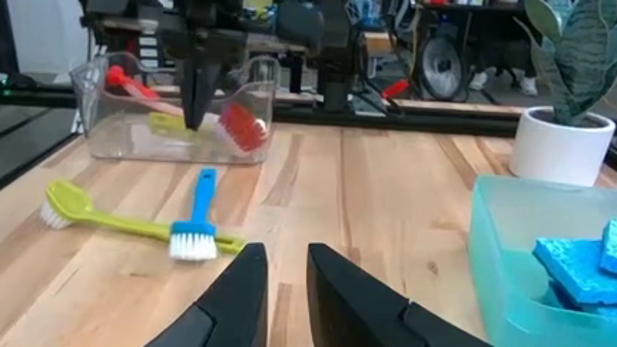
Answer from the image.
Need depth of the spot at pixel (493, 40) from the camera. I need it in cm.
Looks like 382.2 centimetres.
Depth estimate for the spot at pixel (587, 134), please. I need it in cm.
It's 55.3 centimetres away.
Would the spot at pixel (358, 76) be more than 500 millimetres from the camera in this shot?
yes
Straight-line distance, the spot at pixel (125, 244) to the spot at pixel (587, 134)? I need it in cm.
About 50.5 centimetres, straight-line.
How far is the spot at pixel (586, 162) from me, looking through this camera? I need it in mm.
The camera is 569 millimetres from the spot at pixel (586, 162).
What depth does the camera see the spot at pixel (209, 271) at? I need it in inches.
The camera is 14.8 inches from the spot at pixel (209, 271).
